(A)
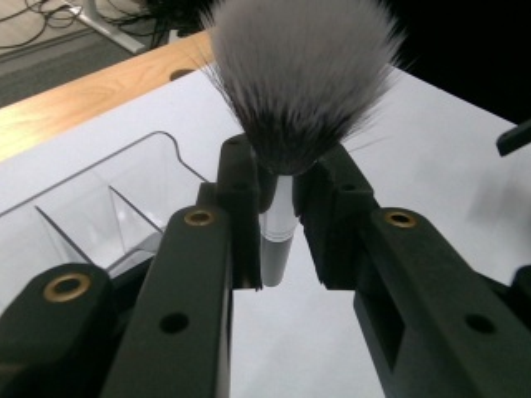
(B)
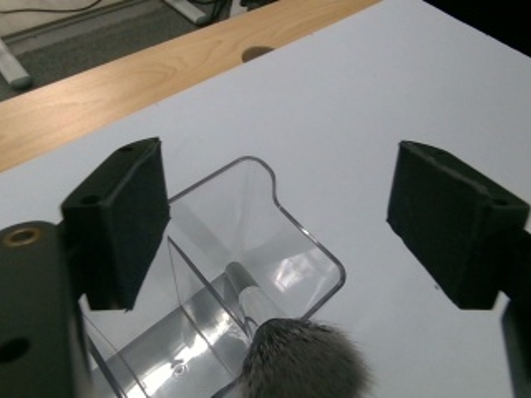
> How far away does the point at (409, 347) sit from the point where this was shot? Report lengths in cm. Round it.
21 centimeters
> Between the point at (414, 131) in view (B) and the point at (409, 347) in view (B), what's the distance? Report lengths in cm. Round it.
19 centimeters
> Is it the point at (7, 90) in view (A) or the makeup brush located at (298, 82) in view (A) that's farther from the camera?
the point at (7, 90) in view (A)
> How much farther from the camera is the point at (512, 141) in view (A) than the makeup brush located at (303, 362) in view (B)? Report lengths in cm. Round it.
28 centimeters
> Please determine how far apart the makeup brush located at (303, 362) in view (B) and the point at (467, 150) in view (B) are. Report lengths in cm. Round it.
31 centimeters
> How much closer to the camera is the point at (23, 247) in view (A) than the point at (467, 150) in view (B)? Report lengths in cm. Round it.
13 centimeters
